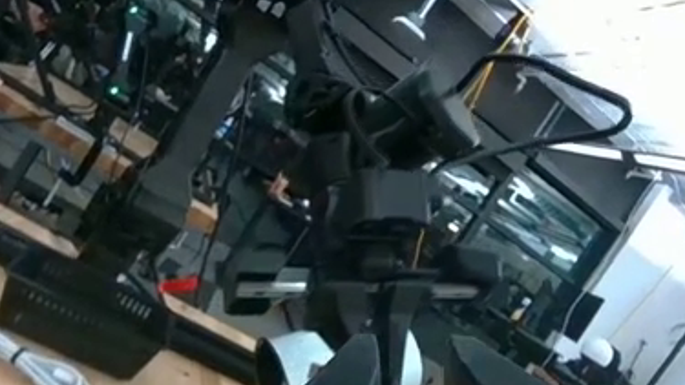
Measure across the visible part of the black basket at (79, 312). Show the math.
True span ≈ 14.4 cm
Opposite edges: (7, 279), (160, 349)
Span in pixels = √((160 - 7)² + (349 - 279)²) = 168 px
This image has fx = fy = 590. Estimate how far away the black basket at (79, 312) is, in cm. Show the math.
Depth = focal length × true span / span in pixels = 590 × 14.4 / 168 = 50.6 cm
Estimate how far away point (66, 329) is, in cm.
53.3
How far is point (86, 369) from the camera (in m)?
0.536
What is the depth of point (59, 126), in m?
1.511
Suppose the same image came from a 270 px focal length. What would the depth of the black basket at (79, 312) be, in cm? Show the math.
Depth = focal length × true span / span in pixels = 270 × 14.4 / 168 = 23.1 cm
